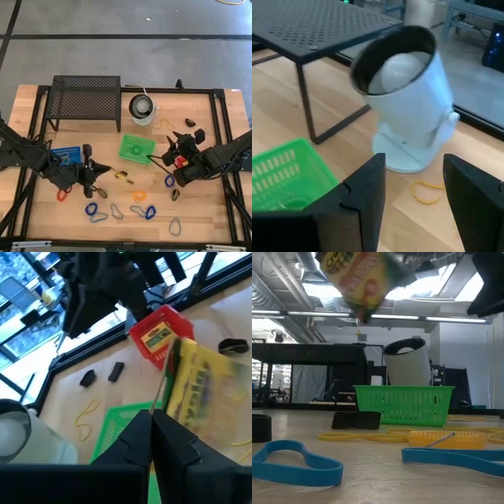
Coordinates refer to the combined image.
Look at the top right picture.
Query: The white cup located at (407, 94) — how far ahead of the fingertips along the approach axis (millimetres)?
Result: 137
